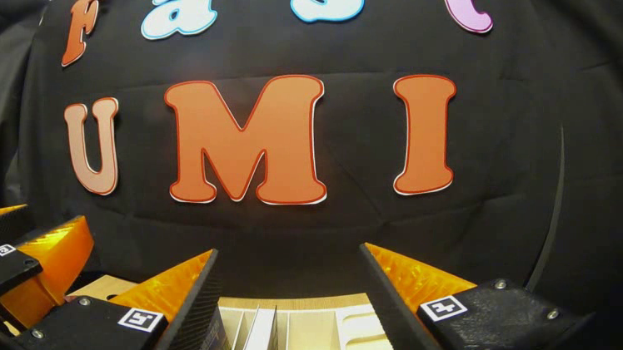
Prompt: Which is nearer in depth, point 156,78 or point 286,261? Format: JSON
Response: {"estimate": "point 156,78"}

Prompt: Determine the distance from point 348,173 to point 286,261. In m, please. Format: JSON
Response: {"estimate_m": 0.293}

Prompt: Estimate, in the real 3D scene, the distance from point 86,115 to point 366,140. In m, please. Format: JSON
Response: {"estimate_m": 0.739}

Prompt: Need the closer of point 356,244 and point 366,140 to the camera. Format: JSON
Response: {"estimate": "point 366,140"}

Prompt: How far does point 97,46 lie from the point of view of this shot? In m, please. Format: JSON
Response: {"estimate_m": 0.492}

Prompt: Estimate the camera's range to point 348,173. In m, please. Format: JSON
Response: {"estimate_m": 0.560}

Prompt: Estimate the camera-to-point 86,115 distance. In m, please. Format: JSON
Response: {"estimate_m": 0.532}

